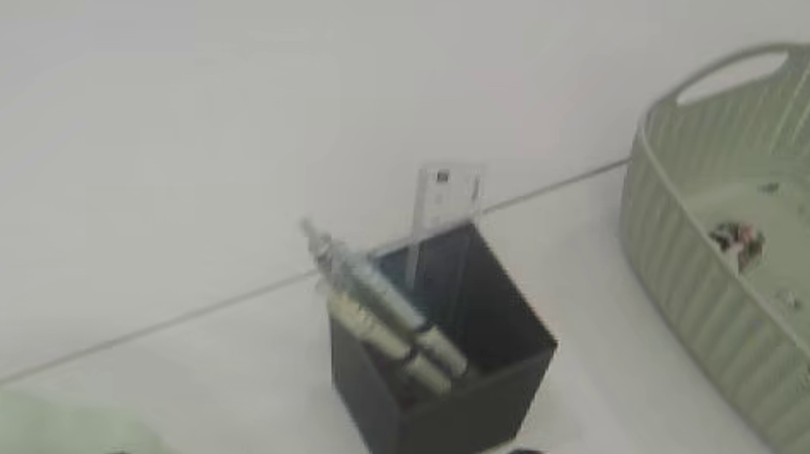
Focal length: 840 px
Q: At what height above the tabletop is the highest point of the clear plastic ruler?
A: 14.0 centimeters
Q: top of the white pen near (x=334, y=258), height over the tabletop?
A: 13.4 centimeters
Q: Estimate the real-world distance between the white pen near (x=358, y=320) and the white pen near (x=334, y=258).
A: 2.6 centimeters
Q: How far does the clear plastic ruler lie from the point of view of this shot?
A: 35.5 centimeters
